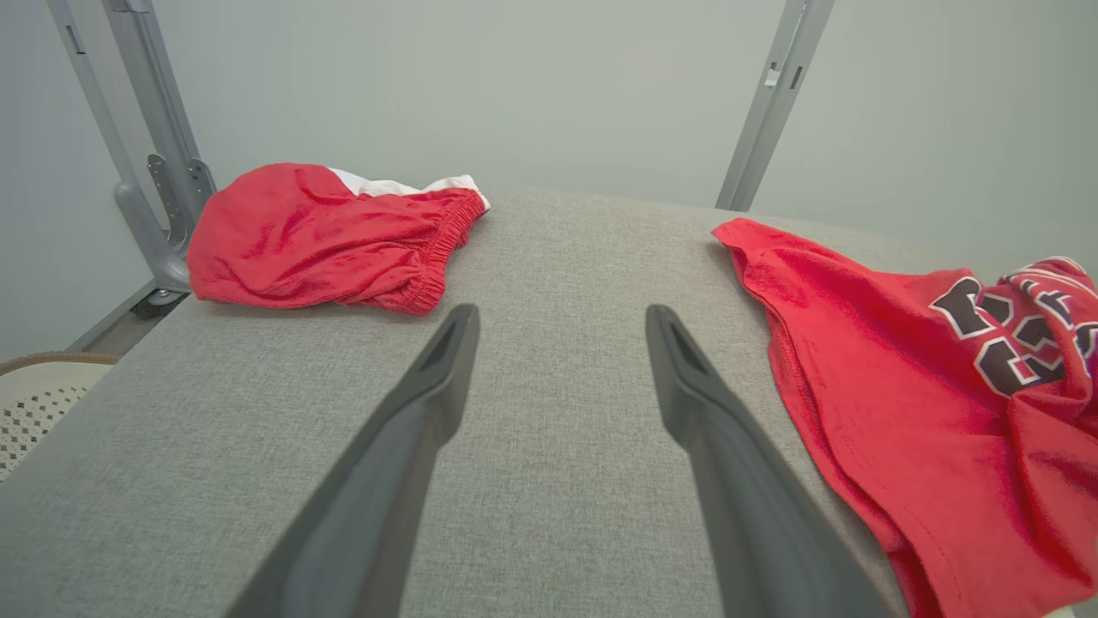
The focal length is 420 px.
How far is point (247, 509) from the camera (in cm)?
17.9
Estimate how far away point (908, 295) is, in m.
0.308
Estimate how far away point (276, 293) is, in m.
0.263
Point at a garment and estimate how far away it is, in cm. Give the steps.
Position in the image: (379, 247)
Opposite edges: (196, 229), (455, 247)
Apparent size = sqrt((455 - 196)**2 + (247 - 229)**2) = 260 px
Actual size ~ 18.0 cm
Distance = focal length * actual size / apparent size = 420 * 18.0 / 260 = 29.1 cm
